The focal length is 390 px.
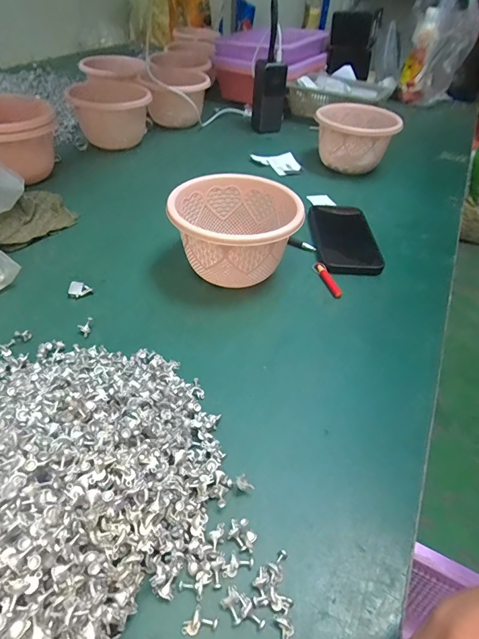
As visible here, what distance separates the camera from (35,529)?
0.656 ft

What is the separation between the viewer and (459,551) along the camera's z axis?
0.874 metres

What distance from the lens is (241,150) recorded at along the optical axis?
2.451 feet

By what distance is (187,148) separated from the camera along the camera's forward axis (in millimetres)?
750

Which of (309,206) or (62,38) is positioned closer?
(309,206)

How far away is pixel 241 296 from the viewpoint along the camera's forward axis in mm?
439

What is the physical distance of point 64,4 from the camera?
174.1 centimetres

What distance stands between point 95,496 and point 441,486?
1038mm

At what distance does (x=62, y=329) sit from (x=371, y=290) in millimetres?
347

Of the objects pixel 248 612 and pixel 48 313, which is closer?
pixel 248 612

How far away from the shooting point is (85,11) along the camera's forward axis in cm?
180.2

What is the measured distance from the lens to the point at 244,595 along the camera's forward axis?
9.30 inches

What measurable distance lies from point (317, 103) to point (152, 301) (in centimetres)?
62.7

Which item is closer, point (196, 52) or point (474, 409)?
point (196, 52)

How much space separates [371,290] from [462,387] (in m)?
0.922

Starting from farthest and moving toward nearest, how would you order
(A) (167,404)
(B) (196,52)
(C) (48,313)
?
(B) (196,52) → (C) (48,313) → (A) (167,404)

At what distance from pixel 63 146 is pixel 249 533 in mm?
693

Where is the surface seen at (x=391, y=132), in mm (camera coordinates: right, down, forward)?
(241, -298, 612)

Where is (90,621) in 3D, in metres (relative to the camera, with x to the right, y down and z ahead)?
(-0.075, 0.151, 0.193)

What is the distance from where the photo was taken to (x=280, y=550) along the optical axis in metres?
0.257

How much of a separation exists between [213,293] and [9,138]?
14.25 inches

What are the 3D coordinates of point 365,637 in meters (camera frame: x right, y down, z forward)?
(0.074, 0.186, 0.225)

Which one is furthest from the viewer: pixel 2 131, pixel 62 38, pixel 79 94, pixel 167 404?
pixel 62 38
